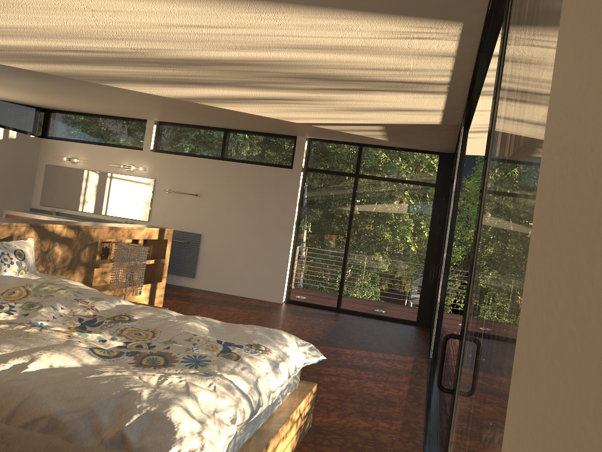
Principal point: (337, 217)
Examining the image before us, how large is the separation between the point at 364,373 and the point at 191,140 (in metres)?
5.02

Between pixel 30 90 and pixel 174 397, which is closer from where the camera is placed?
pixel 174 397

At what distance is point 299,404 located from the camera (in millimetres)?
2820

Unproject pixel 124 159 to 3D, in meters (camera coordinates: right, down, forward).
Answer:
(-3.35, -0.93, 8.19)

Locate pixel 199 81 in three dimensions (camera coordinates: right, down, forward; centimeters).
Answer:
(-103, -102, 389)

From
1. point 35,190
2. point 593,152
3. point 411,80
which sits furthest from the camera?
point 35,190

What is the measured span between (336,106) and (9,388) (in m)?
3.49

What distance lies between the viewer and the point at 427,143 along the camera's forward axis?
6615mm

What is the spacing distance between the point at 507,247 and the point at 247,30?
2518mm

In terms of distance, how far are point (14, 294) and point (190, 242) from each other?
5196 mm

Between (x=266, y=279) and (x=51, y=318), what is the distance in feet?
16.8

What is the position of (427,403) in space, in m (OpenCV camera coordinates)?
(0.68, 1.40, 3.94)

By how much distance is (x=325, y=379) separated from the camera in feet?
13.8

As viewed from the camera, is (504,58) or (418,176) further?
(418,176)

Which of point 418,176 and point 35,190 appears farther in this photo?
point 35,190

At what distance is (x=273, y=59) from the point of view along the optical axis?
11.2 feet

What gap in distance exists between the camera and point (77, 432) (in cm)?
165

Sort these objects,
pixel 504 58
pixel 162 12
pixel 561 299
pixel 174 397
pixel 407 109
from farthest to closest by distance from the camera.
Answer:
pixel 407 109, pixel 162 12, pixel 174 397, pixel 504 58, pixel 561 299

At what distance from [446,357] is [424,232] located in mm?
2204

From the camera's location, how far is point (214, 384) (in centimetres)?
201

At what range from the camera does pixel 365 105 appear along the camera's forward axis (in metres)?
4.64

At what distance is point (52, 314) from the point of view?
104 inches

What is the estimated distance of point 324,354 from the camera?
5044 mm
